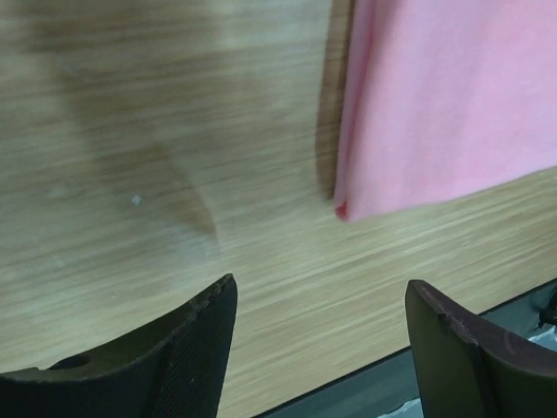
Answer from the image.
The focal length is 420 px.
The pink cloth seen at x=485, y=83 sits 3.5 inches from the gripper's fingertips.
